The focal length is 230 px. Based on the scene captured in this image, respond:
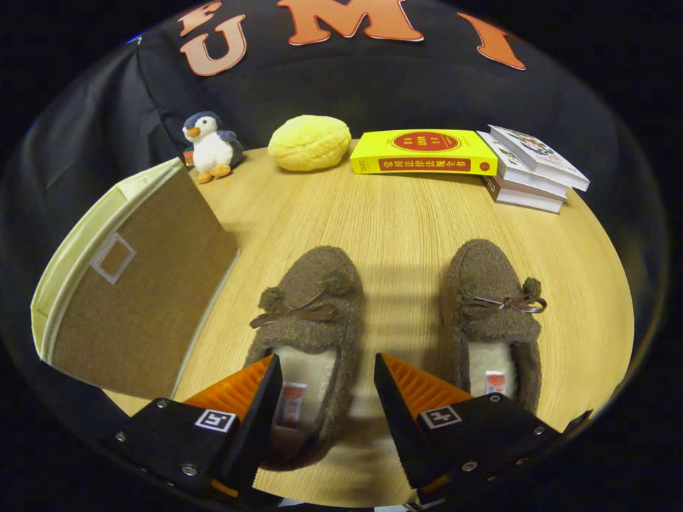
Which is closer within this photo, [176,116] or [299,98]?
[299,98]

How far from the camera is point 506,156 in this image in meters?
0.31

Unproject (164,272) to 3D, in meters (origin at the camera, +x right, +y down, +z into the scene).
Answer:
(-0.171, 0.016, 0.180)

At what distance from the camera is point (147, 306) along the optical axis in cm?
15.7

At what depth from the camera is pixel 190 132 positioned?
0.39 meters

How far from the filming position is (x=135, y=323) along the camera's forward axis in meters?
0.14

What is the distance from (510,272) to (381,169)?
0.995 ft

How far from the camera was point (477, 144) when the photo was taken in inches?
13.23

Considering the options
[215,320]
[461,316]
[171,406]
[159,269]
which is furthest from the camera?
[215,320]

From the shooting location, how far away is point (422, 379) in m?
0.10

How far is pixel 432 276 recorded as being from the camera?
0.25 metres

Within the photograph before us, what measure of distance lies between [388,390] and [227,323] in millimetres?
208

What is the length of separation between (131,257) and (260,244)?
19.6cm

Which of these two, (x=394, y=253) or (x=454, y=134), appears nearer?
(x=394, y=253)

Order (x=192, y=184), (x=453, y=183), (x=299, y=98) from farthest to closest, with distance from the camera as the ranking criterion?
1. (x=299, y=98)
2. (x=453, y=183)
3. (x=192, y=184)

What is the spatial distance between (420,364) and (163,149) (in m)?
1.14

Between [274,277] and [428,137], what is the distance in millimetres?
415

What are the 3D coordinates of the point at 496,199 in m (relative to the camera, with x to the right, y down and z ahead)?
(0.255, -0.109, 0.313)

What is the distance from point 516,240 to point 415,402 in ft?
0.96

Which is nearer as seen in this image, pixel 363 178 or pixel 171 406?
pixel 171 406

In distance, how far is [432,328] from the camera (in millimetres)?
209

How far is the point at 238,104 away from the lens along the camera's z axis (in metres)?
0.57

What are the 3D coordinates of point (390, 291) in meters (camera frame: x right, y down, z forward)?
(0.053, 0.044, 0.244)
